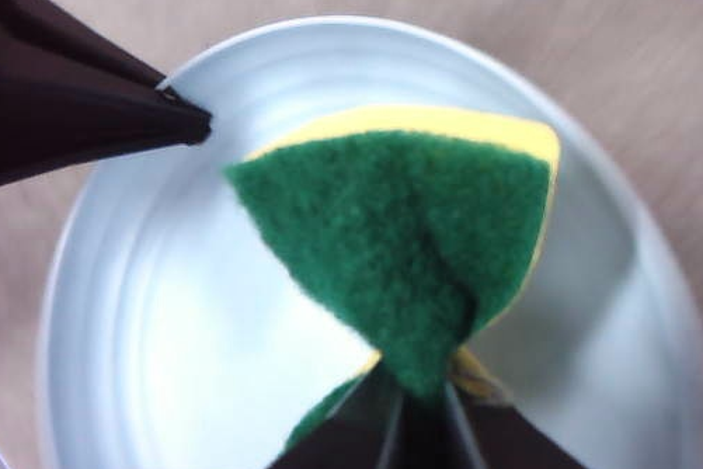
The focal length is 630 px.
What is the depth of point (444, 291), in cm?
11.6
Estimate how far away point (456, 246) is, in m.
0.119
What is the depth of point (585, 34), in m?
0.375
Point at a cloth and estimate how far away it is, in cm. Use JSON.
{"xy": [400, 233], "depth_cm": 11.3}
